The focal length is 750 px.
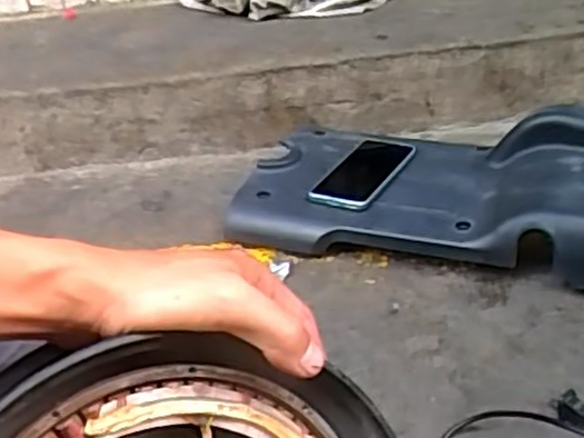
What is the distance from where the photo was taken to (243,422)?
0.396 meters

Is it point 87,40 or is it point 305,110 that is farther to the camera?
point 87,40

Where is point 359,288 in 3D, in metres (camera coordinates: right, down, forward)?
(0.074, 0.076, 0.814)

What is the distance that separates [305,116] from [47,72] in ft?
1.228

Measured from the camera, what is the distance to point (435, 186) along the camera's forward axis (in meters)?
0.858

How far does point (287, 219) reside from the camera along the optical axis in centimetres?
87.7

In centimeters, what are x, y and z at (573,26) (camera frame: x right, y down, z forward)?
(38.9, -26.7, 101.8)

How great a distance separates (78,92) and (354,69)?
0.377 m

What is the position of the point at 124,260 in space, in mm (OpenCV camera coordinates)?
(-82, 20, 370)

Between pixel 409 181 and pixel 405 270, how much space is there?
11.5 centimetres

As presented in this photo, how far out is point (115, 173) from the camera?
1.075 meters

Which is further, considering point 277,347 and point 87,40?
point 87,40

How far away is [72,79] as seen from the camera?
3.431 feet

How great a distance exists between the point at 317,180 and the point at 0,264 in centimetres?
59.7

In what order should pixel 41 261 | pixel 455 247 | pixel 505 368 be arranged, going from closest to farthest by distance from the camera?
pixel 41 261 < pixel 505 368 < pixel 455 247

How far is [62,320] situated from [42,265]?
2.9cm

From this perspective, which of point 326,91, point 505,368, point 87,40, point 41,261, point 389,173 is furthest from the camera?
point 87,40

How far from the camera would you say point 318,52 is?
1.033 meters

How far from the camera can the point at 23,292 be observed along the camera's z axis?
341 millimetres

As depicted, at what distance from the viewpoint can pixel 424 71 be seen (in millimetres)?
1036

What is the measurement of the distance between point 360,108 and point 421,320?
0.411 metres

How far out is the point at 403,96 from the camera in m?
1.052

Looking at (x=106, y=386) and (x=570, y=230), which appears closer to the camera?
(x=106, y=386)
